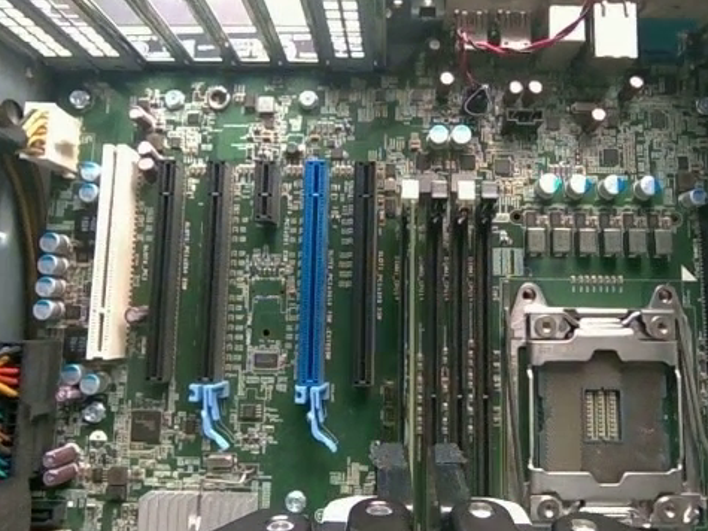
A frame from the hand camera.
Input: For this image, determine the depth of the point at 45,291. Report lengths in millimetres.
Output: Maybe 243 mm.
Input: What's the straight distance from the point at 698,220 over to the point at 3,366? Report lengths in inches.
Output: I'd say 11.0 in.
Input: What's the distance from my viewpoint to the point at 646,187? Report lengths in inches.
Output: I'd estimate 9.1 in.
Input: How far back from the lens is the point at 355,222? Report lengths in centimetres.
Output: Depth: 24.1 cm.
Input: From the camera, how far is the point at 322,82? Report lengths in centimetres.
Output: It's about 25.4 cm away.
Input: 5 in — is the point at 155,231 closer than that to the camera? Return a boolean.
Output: False
